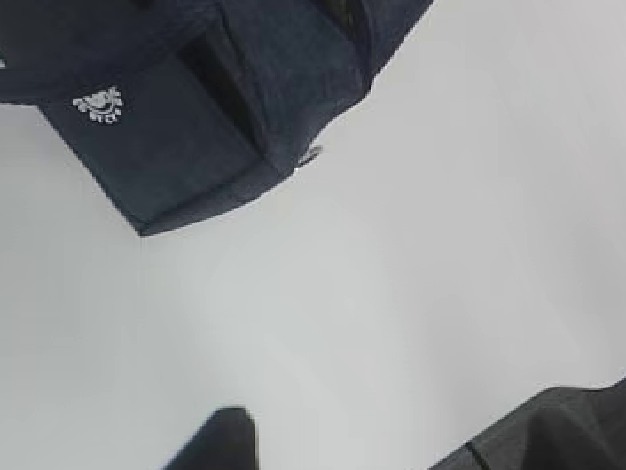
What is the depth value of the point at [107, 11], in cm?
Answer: approximately 32.7 cm
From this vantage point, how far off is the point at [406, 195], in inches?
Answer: approximately 20.4 in
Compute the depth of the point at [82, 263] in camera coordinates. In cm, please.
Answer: approximately 43.2 cm
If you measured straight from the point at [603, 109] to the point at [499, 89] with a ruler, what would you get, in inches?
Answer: approximately 3.6 in
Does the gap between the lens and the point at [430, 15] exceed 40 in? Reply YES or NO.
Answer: NO
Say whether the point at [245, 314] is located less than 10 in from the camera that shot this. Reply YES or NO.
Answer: NO
